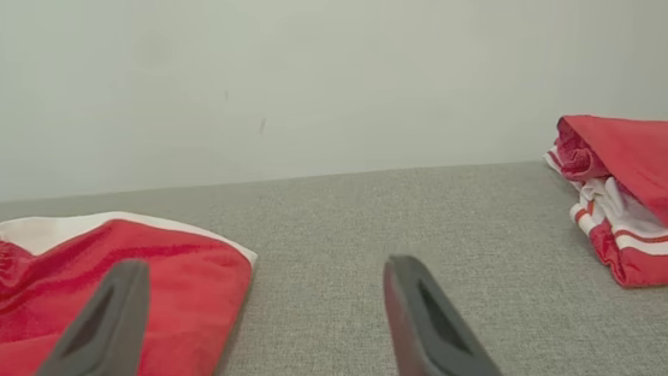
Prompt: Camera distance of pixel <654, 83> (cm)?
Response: Depth: 61.7 centimeters.

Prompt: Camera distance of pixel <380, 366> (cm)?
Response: Depth: 25.4 centimeters.

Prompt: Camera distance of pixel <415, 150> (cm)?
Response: Depth: 65.3 centimeters.

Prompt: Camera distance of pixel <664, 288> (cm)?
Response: Depth: 29.6 centimeters.

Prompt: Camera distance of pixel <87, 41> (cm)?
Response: Depth: 62.4 centimeters.

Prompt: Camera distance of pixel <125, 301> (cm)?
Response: Depth: 9.3 centimeters.

